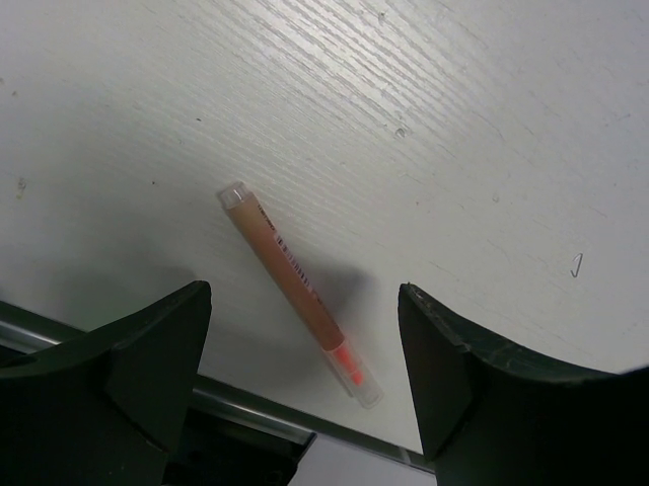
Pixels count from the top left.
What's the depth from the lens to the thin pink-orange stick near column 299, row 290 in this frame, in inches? approx. 6.4 in
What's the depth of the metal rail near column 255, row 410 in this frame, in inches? approx. 7.4 in
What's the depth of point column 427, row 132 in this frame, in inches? approx. 6.3 in
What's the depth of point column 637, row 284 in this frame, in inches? approx. 8.0 in
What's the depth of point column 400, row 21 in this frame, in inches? approx. 5.7 in
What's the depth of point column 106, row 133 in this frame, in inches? approx. 5.5 in
